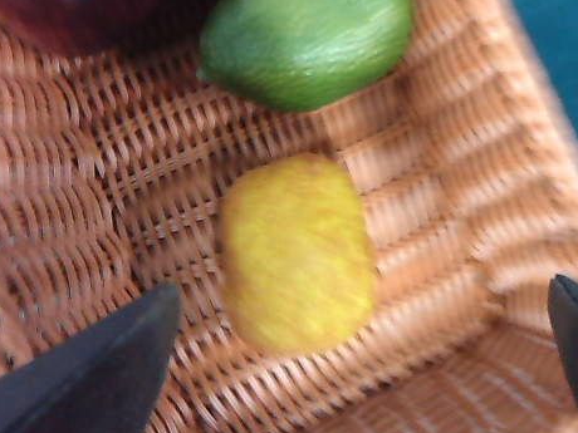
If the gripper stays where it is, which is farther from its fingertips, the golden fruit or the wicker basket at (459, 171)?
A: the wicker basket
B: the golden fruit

A

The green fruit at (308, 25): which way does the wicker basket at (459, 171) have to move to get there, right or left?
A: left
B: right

A

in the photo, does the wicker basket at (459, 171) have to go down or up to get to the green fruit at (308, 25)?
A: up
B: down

A

